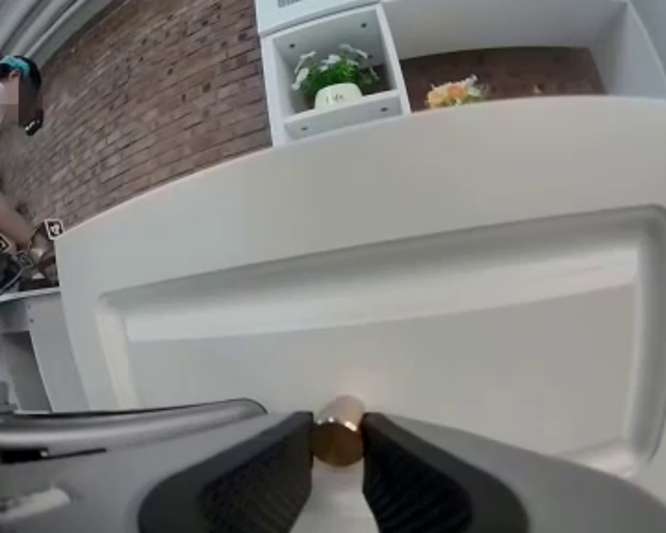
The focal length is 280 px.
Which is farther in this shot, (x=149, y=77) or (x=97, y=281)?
(x=149, y=77)

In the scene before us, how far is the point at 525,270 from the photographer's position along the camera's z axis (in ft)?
0.309

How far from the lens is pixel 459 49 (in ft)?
2.230

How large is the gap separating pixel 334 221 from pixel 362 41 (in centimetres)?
75.6

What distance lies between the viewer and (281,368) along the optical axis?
0.365 feet

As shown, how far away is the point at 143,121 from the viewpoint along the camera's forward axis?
102.1 centimetres

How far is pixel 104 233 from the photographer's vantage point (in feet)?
0.419

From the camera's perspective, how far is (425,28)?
1.951 feet

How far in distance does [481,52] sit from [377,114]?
54.1cm

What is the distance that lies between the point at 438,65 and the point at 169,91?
1.053 metres

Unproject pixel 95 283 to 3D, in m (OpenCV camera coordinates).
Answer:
(-0.135, 0.009, 0.132)

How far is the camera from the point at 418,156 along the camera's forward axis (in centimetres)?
9.7

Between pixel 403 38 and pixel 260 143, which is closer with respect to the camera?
pixel 403 38

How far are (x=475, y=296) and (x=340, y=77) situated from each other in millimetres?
659

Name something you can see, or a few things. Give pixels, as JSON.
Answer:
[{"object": "small brass knob", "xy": [340, 426]}]

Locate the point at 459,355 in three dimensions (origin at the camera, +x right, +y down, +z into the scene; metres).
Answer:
(0.048, 0.034, 0.098)

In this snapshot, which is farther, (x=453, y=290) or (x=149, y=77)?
(x=149, y=77)

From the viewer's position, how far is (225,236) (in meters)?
0.113
